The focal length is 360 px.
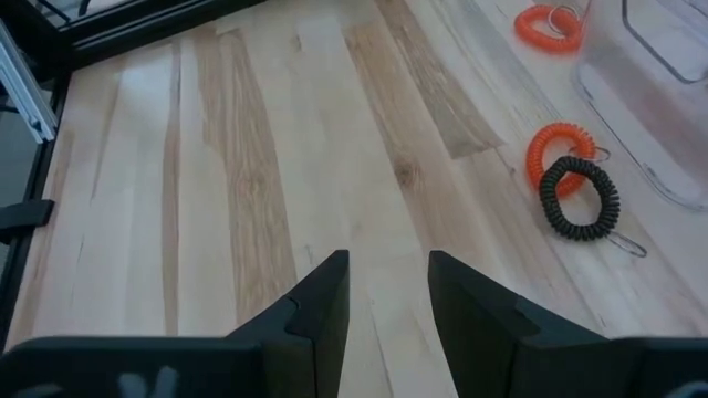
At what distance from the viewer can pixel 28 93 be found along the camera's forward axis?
14.36 inches

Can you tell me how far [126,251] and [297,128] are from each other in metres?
0.172

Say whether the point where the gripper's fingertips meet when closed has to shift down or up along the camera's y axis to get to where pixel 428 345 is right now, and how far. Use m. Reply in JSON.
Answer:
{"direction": "down", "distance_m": 0.067}

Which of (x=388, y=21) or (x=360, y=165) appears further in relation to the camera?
(x=388, y=21)

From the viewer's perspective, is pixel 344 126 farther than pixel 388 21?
No

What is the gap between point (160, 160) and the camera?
330mm

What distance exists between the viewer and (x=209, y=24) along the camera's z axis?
42.2cm

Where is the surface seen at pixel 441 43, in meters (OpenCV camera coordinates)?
(0.080, -0.144, 0.328)

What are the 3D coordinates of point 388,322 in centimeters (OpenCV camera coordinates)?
(2.1, 7.5, 22.3)

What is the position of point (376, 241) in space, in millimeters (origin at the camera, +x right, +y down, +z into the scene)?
(15, 28, 250)

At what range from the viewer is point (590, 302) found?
205 mm

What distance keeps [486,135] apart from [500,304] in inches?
8.88

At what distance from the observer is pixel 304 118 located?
0.318 m

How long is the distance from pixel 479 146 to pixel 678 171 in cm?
12.4

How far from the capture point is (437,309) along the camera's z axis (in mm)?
96

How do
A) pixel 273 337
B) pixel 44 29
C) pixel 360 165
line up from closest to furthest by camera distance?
pixel 273 337 < pixel 360 165 < pixel 44 29

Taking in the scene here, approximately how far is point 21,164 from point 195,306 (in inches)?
11.03

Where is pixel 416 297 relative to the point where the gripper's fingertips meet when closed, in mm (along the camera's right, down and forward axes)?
(28, 43, 117)

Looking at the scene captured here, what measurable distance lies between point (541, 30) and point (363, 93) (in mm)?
164

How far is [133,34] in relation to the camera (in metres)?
0.420

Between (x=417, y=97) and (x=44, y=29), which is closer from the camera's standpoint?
(x=417, y=97)

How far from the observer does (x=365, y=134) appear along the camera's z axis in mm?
296

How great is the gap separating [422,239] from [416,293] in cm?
3.7

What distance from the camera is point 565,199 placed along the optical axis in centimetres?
23.6

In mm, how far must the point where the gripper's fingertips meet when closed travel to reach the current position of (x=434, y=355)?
128

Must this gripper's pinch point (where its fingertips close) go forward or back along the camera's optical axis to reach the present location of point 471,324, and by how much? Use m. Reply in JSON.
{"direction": "back", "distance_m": 0.034}

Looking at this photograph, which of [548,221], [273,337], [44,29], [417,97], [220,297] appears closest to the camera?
[273,337]
